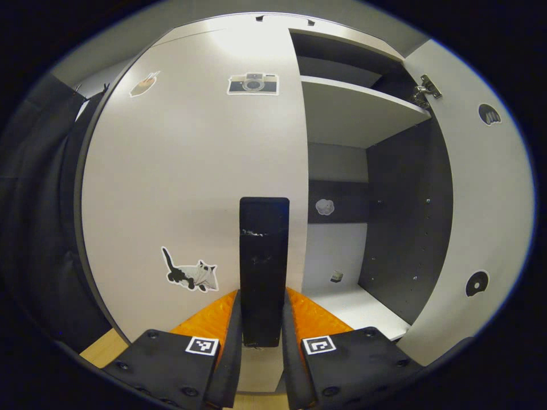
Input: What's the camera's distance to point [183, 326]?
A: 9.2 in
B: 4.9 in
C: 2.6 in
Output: C
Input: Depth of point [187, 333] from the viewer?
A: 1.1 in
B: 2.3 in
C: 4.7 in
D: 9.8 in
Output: B
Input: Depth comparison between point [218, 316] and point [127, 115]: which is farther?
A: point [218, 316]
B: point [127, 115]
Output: B
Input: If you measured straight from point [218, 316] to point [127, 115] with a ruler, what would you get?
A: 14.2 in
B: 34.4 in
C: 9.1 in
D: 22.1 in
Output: C
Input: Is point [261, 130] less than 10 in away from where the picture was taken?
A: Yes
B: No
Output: A
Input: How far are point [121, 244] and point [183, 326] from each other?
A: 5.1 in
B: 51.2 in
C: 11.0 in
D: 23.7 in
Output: A
